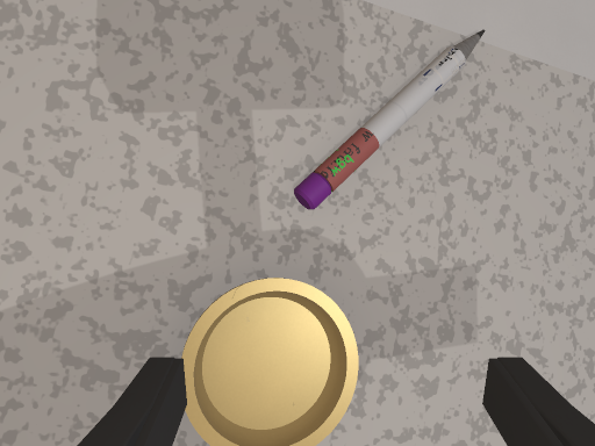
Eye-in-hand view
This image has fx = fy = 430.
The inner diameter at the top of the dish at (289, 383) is 50 millimetres.
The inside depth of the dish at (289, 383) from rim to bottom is 8 millimetres.
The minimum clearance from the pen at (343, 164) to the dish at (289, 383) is 25 millimetres.
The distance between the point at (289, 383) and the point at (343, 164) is 77 millimetres.
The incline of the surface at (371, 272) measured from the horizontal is 0 deg.
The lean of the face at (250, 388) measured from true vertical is 90 deg.
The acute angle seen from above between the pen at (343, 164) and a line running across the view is 43 deg.
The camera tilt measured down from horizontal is 74 deg.
